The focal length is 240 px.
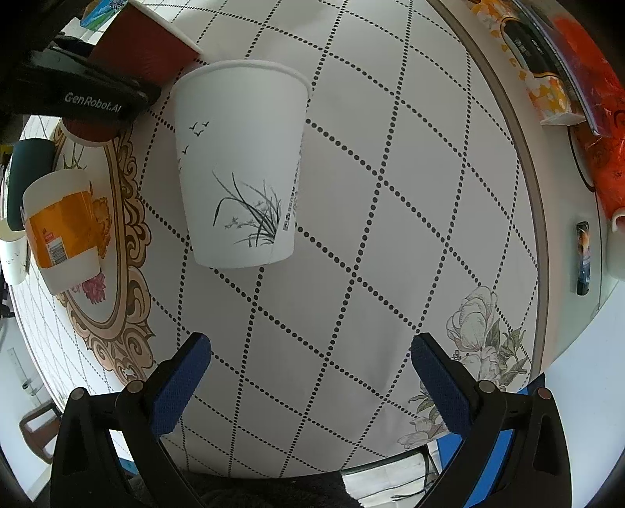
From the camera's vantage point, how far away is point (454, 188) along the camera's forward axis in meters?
0.13

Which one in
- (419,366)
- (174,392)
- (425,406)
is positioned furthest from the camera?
(425,406)

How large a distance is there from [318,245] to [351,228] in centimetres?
2.2

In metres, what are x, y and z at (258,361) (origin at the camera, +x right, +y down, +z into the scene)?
(-0.036, 0.066, 0.155)

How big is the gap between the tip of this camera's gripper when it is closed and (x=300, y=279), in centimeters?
3.2

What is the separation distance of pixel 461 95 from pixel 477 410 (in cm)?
18.5

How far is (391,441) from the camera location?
0.17m

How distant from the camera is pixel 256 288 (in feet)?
0.48

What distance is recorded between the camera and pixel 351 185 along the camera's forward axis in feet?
0.43

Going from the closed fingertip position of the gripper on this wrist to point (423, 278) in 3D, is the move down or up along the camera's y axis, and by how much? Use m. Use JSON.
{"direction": "up", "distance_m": 0.029}

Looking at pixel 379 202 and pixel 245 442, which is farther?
pixel 245 442

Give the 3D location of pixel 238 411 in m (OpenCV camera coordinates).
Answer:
(-0.060, 0.121, 0.168)

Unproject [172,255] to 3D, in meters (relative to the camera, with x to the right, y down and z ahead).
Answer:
(-0.094, -0.007, 0.143)

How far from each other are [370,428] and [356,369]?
7.0 cm

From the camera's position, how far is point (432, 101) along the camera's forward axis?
0.12 m

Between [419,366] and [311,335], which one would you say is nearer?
[419,366]

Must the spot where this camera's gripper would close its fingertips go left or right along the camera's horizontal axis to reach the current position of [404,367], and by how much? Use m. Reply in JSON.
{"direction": "right", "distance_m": 0.066}

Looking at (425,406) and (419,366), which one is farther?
(425,406)

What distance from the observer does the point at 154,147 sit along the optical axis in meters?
0.13

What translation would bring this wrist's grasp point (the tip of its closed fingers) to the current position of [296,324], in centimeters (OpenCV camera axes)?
(-1.0, 0.0, 1.9)

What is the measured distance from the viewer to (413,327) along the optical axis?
0.15 metres

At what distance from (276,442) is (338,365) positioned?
10.7cm

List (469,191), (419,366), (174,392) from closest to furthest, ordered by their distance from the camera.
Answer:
(174,392) < (419,366) < (469,191)

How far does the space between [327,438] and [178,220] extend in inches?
8.18

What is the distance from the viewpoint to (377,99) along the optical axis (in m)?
0.12

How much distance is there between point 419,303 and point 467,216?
0.216 ft

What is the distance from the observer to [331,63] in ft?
0.37
